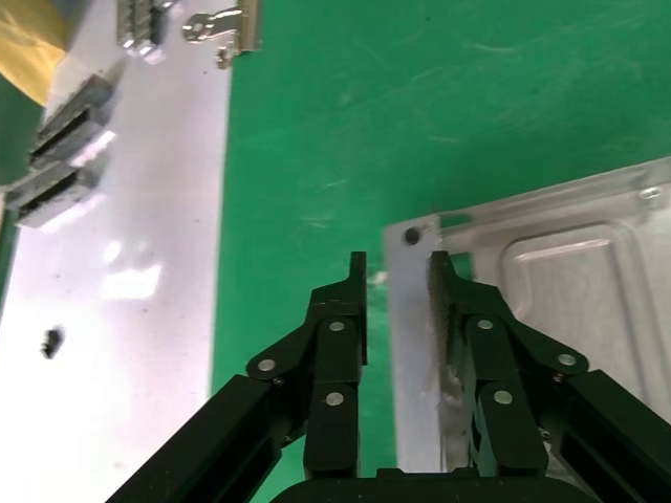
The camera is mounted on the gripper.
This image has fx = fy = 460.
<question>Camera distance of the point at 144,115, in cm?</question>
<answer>55.8 centimeters.</answer>
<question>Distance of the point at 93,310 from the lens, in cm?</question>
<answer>53.5 centimeters.</answer>
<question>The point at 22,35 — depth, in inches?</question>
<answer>26.0 inches.</answer>
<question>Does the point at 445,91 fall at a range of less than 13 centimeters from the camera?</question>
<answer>No.</answer>
